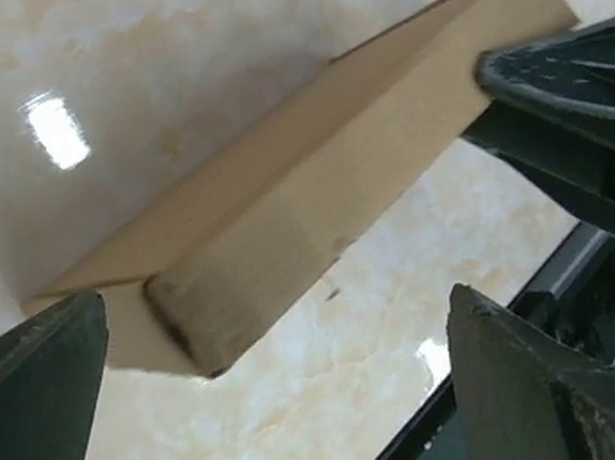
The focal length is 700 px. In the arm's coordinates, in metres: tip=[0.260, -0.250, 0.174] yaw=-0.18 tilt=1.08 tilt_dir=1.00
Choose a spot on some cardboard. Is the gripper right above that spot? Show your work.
Cardboard: at (230, 246)
Where the gripper would land: (204, 302)
Gap right in the image ≈ 0.007 m
Gap up in the image ≈ 0.014 m
Image right, in the arm's axes = (cos(yaw), sin(yaw)) = (cos(-0.18), sin(-0.18)) = (0.984, -0.179)
Image up, in the arm's axes = (-sin(yaw), cos(yaw)) = (0.179, 0.984)
Move = gap right × image right + gap up × image up = 0.007 × (0.984, -0.179) + 0.014 × (0.179, 0.984) = (0.009, 0.013) m
Goal = tip + move = (0.260, -0.250) + (0.009, 0.013) = (0.269, -0.237) m
Length of the move = √(0.009² + 0.013²) = 0.016 m
Lined up (within 0.02 m)? 0.016 < 0.02, so yes
